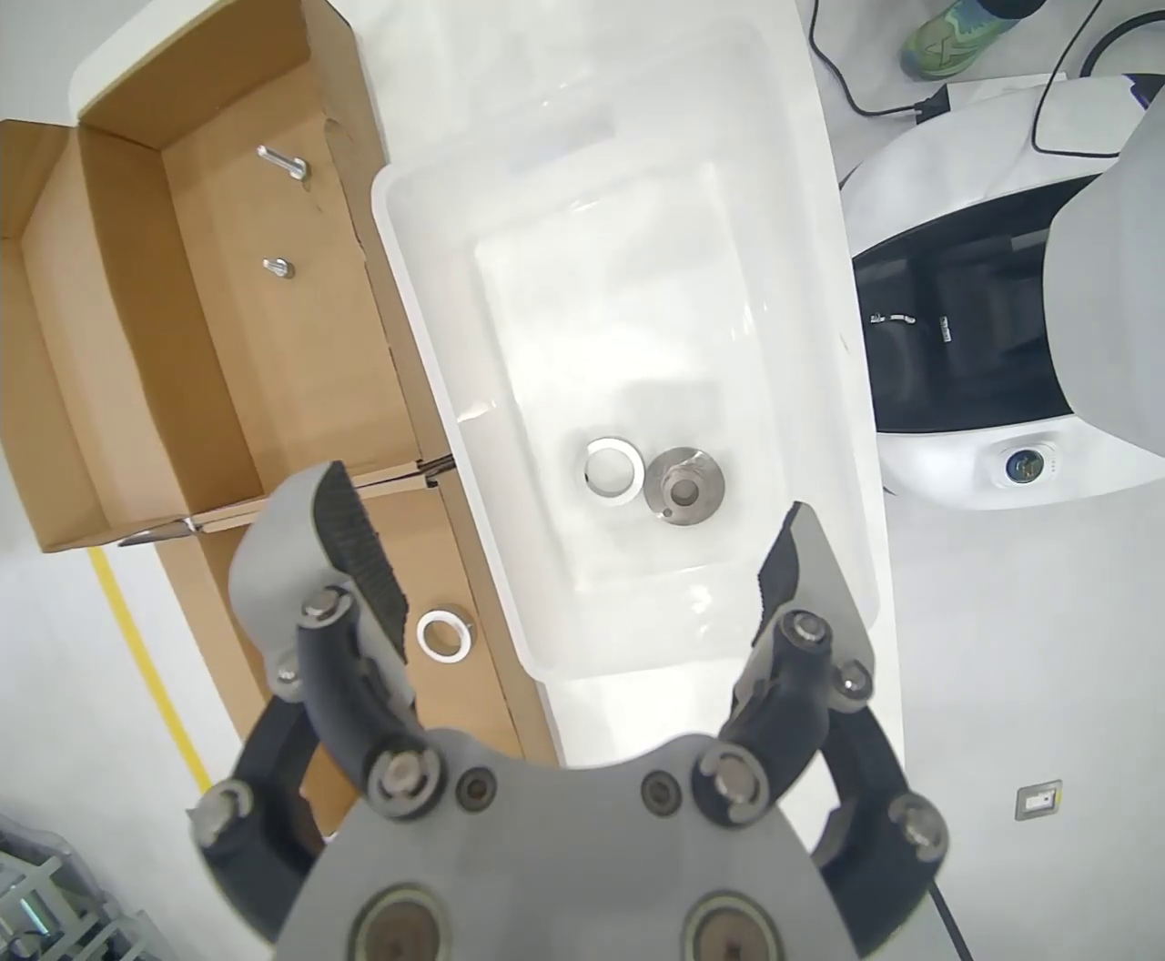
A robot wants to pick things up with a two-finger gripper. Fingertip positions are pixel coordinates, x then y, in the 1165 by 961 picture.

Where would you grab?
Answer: [[415, 603], [480, 656]]

